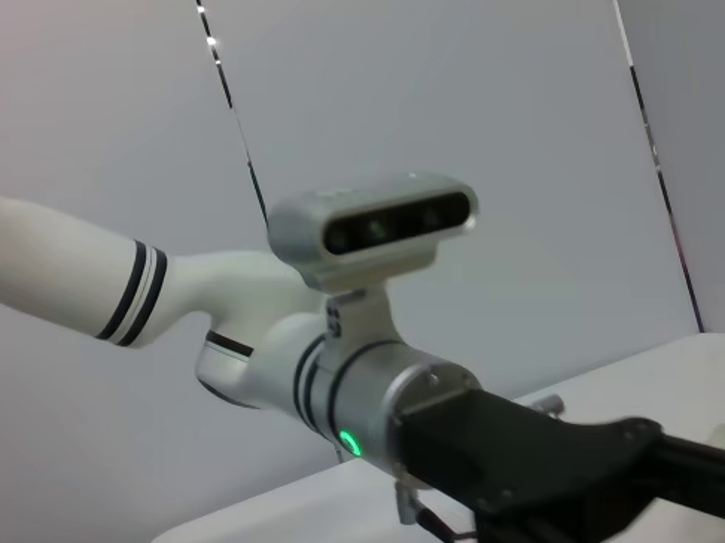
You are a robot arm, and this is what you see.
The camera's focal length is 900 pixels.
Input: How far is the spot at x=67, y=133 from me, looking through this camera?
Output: around 84.3cm
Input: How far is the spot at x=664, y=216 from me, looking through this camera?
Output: around 94.5cm
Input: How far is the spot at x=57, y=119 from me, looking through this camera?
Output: around 84.1cm
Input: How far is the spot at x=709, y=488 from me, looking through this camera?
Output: around 33.1cm
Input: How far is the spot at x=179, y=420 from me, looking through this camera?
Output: around 86.4cm
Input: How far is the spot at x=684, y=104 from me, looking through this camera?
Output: around 87.1cm
